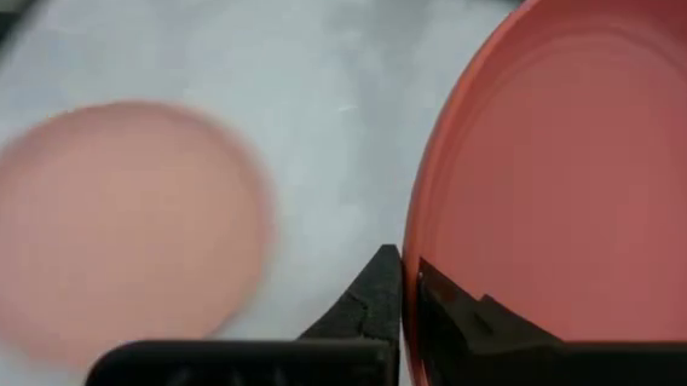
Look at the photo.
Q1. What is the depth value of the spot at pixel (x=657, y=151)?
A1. 0.157 metres

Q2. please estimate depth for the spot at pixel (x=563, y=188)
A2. 0.143 metres

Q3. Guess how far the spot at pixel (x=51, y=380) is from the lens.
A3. 0.259 metres

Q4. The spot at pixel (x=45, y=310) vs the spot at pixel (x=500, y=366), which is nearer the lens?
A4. the spot at pixel (x=500, y=366)

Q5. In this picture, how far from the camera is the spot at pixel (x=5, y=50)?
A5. 0.347 metres

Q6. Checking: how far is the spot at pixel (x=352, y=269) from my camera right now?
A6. 0.317 metres

